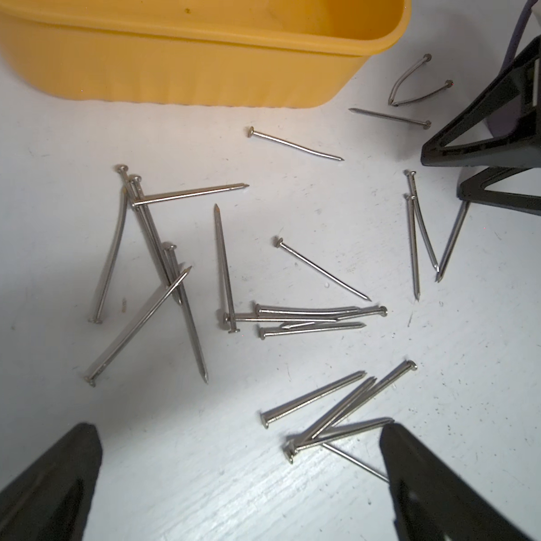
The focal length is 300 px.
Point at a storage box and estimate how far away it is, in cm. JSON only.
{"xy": [180, 70], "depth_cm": 16.3}
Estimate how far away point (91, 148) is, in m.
0.176
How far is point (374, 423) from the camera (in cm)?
18.7
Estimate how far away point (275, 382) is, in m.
0.177
